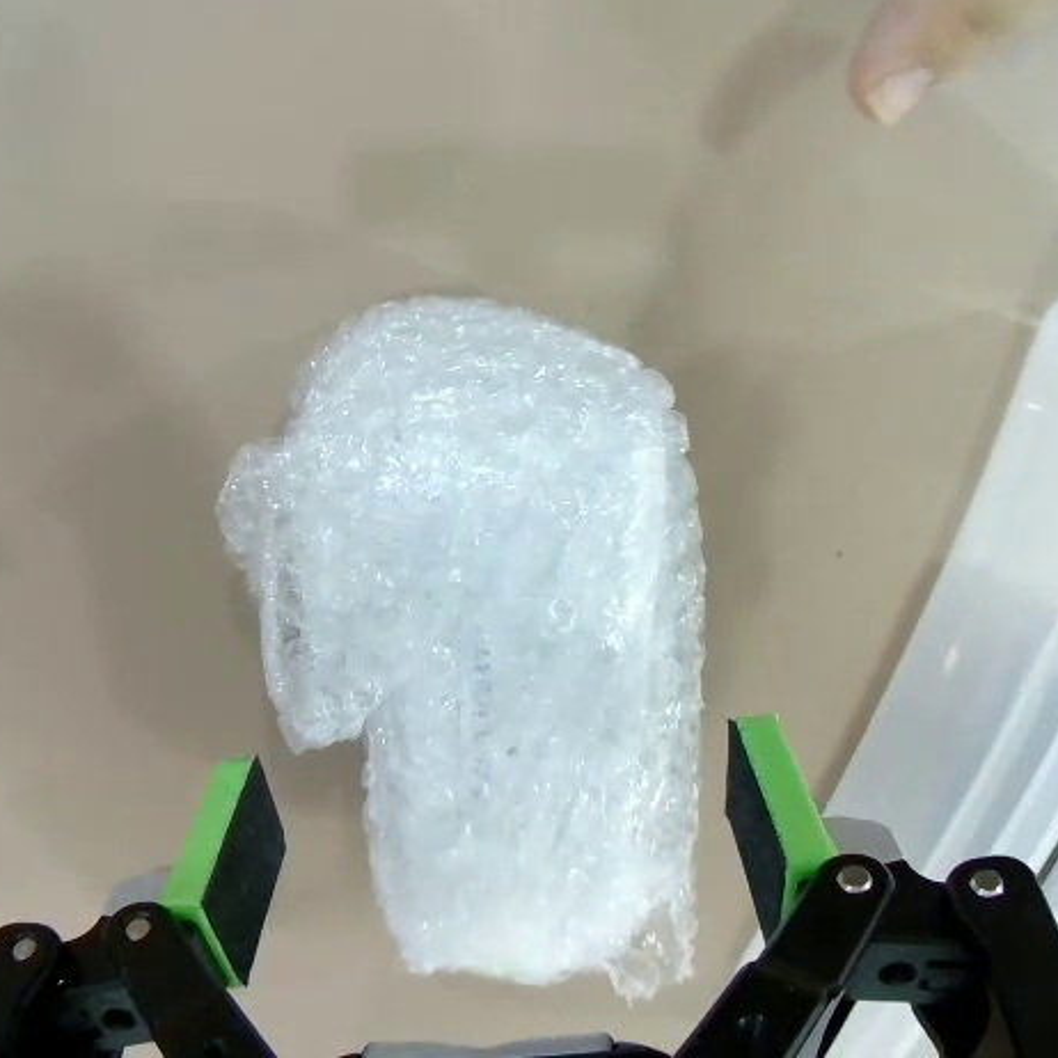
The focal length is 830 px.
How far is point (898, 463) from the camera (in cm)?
23.3
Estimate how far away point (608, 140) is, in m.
0.194
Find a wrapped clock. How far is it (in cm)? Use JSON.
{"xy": [482, 624], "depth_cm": 13.8}
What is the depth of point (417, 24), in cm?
17.8
